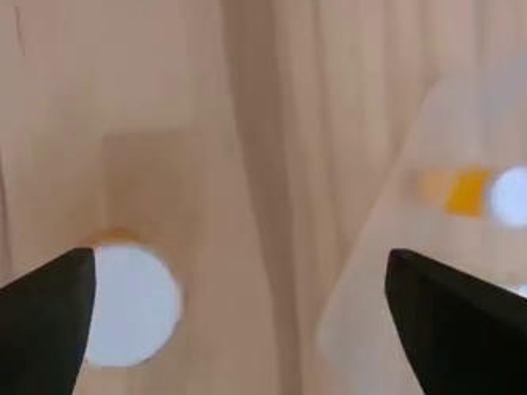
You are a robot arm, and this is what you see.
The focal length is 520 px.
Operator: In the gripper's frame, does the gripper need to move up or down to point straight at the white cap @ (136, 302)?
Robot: Down
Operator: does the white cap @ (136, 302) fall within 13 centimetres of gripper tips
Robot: Yes
